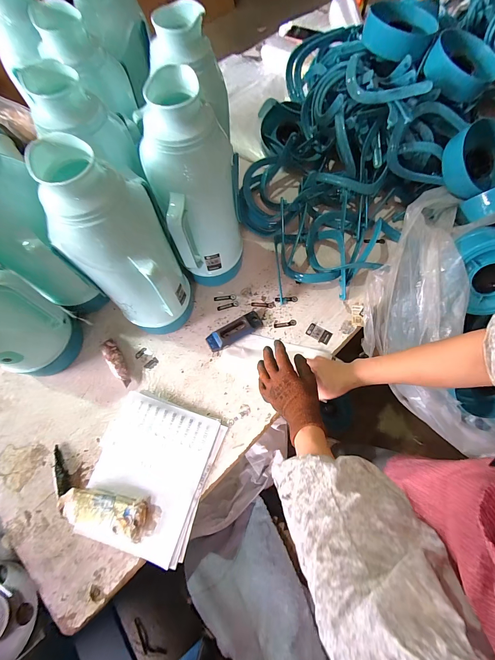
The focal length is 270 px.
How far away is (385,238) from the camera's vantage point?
0.736m

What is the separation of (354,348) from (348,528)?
0.543 meters

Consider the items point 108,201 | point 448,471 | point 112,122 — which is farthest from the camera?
point 448,471

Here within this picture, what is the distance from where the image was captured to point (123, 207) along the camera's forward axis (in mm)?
385

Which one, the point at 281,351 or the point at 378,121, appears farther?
the point at 378,121

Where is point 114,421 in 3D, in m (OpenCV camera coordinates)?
(-0.284, 0.195, 0.586)

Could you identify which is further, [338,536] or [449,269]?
[449,269]

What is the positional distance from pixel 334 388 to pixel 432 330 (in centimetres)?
24.7

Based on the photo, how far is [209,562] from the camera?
627 mm

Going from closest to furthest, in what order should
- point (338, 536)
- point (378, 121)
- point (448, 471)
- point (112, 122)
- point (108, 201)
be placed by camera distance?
1. point (338, 536)
2. point (108, 201)
3. point (112, 122)
4. point (448, 471)
5. point (378, 121)

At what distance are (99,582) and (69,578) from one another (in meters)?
0.052

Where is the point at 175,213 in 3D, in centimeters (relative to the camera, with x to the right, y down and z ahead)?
(-11.3, -18.3, 43.0)

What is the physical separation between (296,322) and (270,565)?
21.63 inches

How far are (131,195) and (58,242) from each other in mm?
119

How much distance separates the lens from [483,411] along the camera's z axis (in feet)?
1.864

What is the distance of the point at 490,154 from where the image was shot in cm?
64.5

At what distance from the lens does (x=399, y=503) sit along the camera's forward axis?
275 millimetres

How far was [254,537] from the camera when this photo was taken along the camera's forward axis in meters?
0.641

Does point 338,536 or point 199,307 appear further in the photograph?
point 199,307

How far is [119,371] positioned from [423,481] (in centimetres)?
65.8

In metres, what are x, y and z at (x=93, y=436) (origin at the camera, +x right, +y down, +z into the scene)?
(-0.324, 0.224, 0.575)

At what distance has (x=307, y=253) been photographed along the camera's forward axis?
70.8 centimetres

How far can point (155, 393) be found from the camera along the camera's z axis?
602mm
